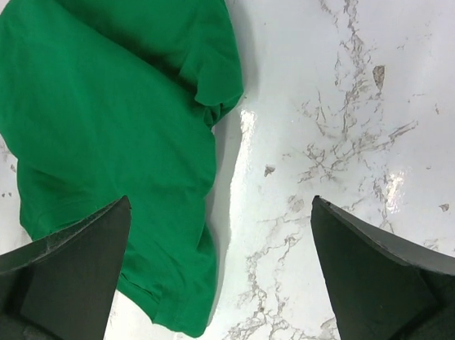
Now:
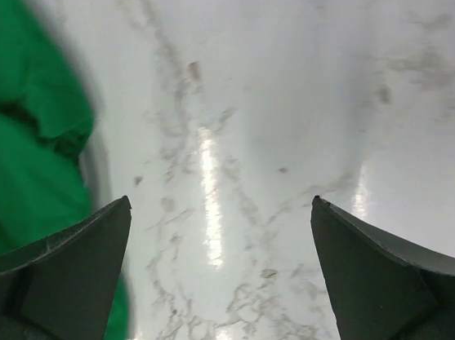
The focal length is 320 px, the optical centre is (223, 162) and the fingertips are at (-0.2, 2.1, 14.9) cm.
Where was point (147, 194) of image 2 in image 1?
[274, 187]
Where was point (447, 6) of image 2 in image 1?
out of view
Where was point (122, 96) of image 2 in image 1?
[281, 79]
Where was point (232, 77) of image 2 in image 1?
[423, 94]
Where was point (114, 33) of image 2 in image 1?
[297, 10]
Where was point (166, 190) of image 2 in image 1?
[298, 190]
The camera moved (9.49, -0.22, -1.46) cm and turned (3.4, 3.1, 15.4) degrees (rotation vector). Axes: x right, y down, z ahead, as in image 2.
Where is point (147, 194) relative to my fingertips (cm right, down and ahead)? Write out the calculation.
In image 1: (274, 187)
Lens distortion: small
Without the rotation = (274, 187) rotated by (-3.4, -3.1, -15.4) degrees = (264, 194)
Parallax in x = 264 − 147 = 117 px
Pixels from centre = 264 − 223 = 41 px
Depth = (focal length × move right − pixels from centre × move ahead) ÷ parallax = (320 × 9.49 − 41 × (-1.46)) ÷ 117 = (3036.8 − (-59.86)) ÷ 117 = 3096.66 ÷ 117 = 26.5 cm
Right of the camera = (x − centre x) × depth ÷ focal length = (147 − 223) × 26.5 ÷ 320 = -6.3 cm
Down from the camera = (y − centre y) × depth ÷ focal length = (194 − 162) × 26.5 ÷ 320 = 2.6 cm
From the fingertips = (right, down, depth) − fingertips = (-6.3, 2.6, 26.5) − (-0.2, 2.1, 14.9) = (-6.1, 0.5, 11.6) cm
Is that point where the fingertips would close? no
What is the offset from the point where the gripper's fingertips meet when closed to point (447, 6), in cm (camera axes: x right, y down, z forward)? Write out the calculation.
In image 1: out of view, so can't triangulate
Depth ≈ 18.1 cm
Right of the camera ≈ 12.8 cm
Down from the camera ≈ -8.9 cm
From the fingertips = (right, down, depth) − fingertips = (12.8, -8.9, 18.1) − (-0.2, 2.1, 14.9) = (13.0, -11.0, 3.2) cm
Is that point where the fingertips would close? no
